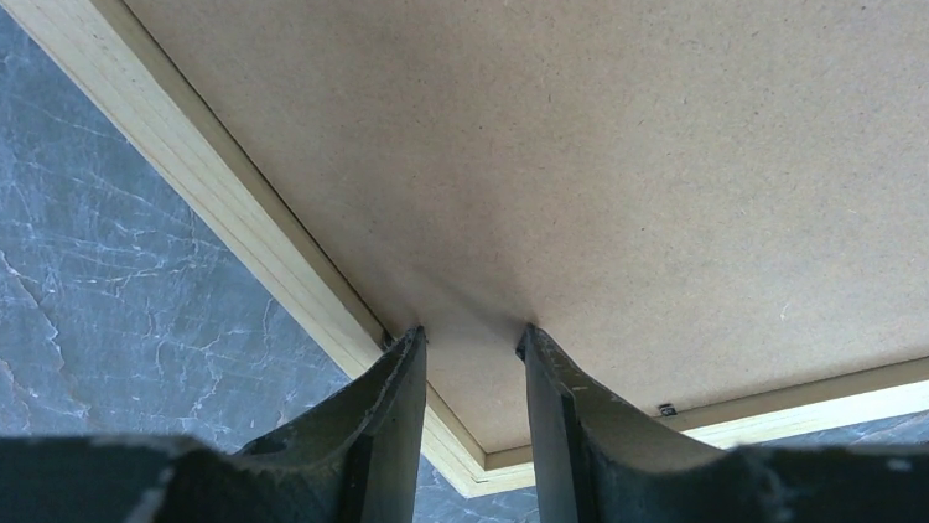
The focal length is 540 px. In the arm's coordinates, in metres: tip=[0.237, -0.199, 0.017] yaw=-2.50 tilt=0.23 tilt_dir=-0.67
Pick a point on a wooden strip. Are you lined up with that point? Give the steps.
Wooden strip: pixel (67, 8)
Where the gripper would land: (476, 332)
Gap right in the picture ≈ -0.072 m
Gap up in the picture ≈ 0.085 m
Picture right, in the arm's axes = (cos(yaw), sin(yaw)) = (cos(-2.50), sin(-2.50)) = (-0.801, -0.598)
Picture up, in the arm's axes = (-sin(yaw), cos(yaw)) = (0.598, -0.801)
Move = gap right × picture right + gap up × picture up = -0.072 × (-0.801, -0.598) + 0.085 × (0.598, -0.801) = (0.109, -0.025) m
Goal = tip + move = (0.237, -0.199) + (0.109, -0.025) = (0.346, -0.224) m
Length of the move = √(0.109² + (-0.025)²) = 0.112 m
Lined up (within 0.02 m)? 0.112 ≥ 0.02, so no
